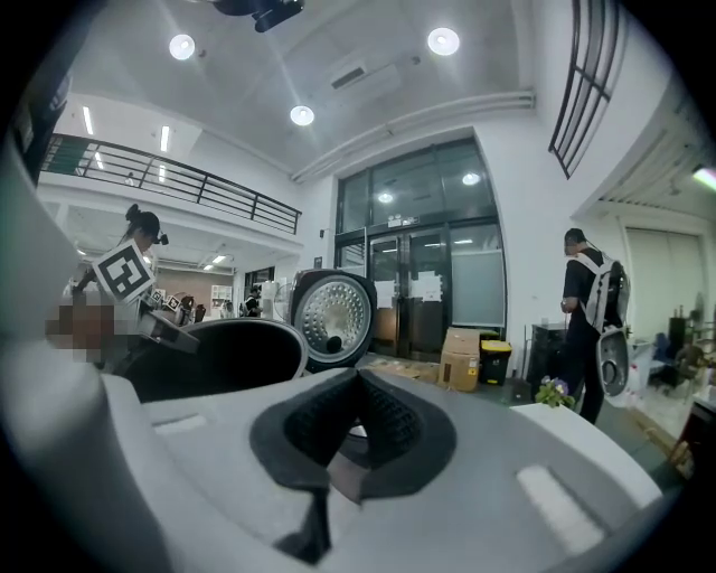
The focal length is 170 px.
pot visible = true
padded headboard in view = false
